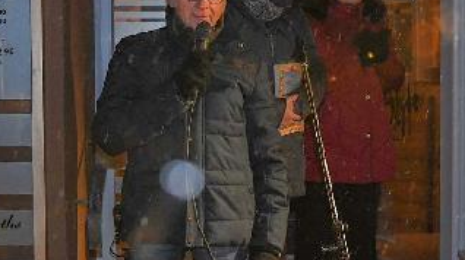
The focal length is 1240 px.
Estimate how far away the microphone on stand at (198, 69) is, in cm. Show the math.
Endpoints: (204, 21), (191, 106)
Actual span ≈ 25.1 cm
Span in pixels = √((204 - 191)² + (106 - 21)²) = 86 px
Distance = focal length × actual span / span in pixels = 1240 × 25.1 / 86 = 361.9 cm
